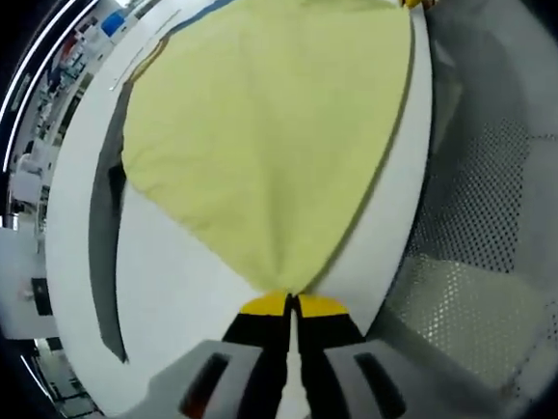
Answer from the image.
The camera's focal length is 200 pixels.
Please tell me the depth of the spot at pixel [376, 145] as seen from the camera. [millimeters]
128
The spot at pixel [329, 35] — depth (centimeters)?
15.3
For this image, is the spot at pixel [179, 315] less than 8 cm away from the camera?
no
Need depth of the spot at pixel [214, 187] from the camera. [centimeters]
16.1
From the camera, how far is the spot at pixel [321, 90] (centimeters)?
14.7
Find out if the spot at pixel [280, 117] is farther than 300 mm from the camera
no
